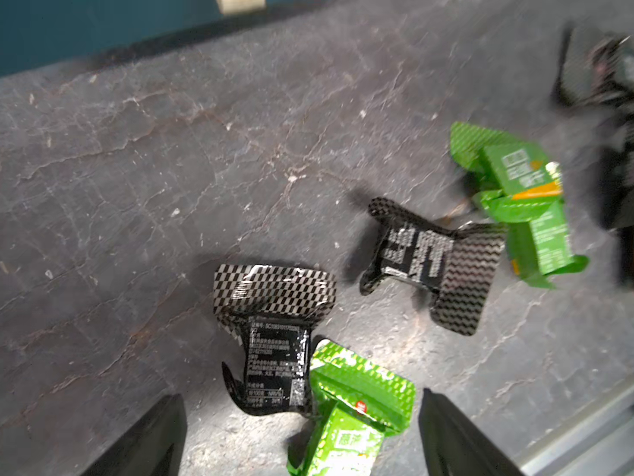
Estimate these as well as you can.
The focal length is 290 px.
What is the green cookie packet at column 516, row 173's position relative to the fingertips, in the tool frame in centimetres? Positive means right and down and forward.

[13.2, -4.8, 11.2]

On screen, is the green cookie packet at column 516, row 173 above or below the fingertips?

above

